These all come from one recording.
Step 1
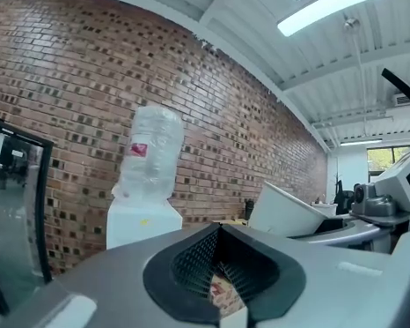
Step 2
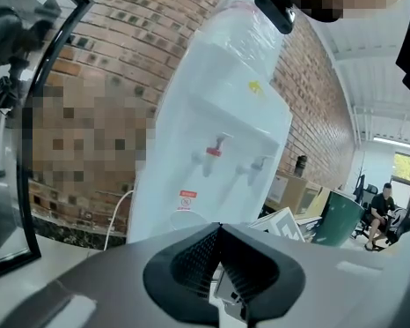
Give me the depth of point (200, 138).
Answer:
0.21 m
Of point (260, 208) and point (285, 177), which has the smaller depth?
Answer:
point (260, 208)
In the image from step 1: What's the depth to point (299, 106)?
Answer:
2.28 m
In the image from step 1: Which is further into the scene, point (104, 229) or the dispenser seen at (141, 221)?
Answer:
point (104, 229)
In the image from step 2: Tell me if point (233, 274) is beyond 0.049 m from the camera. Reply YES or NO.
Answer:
YES
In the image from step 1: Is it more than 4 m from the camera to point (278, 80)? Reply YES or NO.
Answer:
NO
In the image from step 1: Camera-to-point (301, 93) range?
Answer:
1.96 m
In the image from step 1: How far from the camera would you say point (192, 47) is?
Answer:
1.03 m
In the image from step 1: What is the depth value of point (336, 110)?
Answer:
2.00 m
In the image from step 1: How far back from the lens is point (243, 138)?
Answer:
1.31 m
